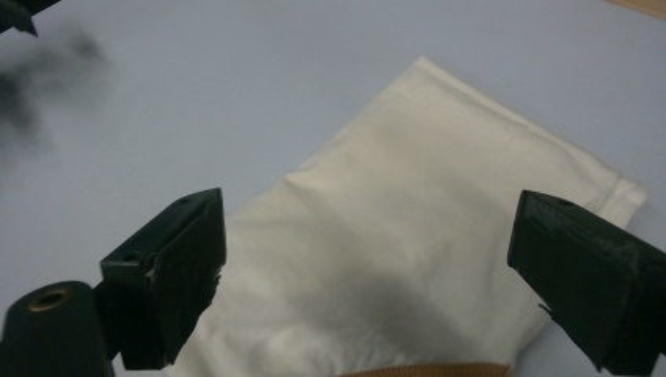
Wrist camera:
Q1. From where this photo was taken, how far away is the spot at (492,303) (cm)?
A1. approximately 15.7 cm

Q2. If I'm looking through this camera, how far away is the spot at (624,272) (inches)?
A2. approximately 2.4 in

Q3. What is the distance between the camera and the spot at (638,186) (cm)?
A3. approximately 17.0 cm

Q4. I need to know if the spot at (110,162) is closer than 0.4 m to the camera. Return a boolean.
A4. true

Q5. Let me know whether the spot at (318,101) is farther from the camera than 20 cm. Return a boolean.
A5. true

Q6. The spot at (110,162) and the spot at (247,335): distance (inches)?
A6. approximately 6.8 in

